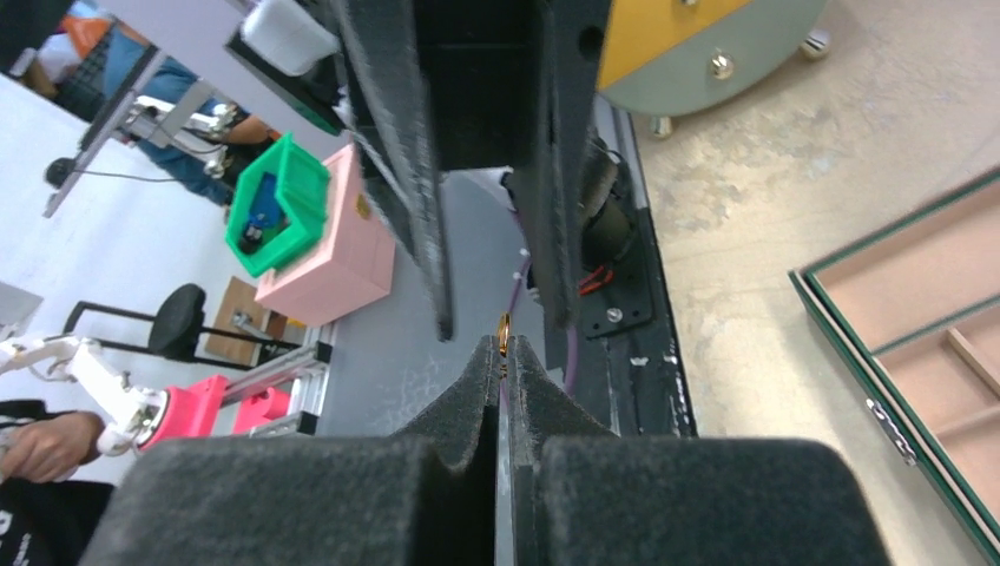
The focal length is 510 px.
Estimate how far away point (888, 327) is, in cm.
30.5
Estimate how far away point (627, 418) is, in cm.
42.9
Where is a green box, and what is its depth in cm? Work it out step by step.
Pixel: (285, 159)
Endpoints: (230, 248), (324, 168)
Size in the image = √((324 - 230)² + (248 - 168)²) = 123 px
Physical size ≈ 17.4 cm
Depth = focal length × physical size / size in the image = 510 × 17.4 / 123 = 72.1 cm
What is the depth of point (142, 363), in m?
2.275
